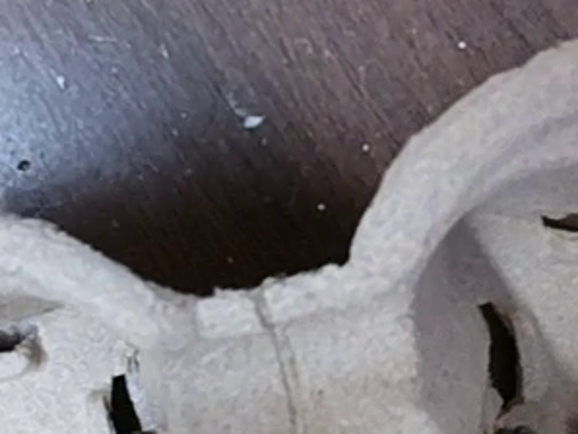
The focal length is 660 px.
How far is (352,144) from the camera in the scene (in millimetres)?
109

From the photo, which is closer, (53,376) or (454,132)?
(454,132)

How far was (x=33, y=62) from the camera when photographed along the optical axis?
108mm

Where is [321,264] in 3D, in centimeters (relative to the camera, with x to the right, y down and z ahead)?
(0.5, 0.8, 11.3)

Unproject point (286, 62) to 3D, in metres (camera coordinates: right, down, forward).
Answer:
(-0.001, -0.026, 0.107)

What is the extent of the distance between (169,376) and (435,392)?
3.0cm

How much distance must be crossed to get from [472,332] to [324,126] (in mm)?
41

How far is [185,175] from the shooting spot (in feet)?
0.36

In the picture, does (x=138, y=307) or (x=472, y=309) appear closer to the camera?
(x=138, y=307)

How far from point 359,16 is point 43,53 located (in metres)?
0.06

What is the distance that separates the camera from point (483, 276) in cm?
10.4

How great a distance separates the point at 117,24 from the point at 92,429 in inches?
2.82

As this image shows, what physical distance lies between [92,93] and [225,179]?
2.7 centimetres

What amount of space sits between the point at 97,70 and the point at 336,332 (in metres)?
0.06

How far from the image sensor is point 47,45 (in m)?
0.11

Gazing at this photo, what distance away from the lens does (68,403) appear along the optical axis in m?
0.11

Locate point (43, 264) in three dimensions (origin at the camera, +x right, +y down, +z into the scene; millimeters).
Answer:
(-27, 6, 68)

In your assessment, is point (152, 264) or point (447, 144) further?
point (152, 264)

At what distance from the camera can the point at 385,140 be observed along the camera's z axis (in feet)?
0.36

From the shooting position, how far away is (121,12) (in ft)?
0.35

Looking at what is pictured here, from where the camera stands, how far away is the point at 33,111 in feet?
0.36
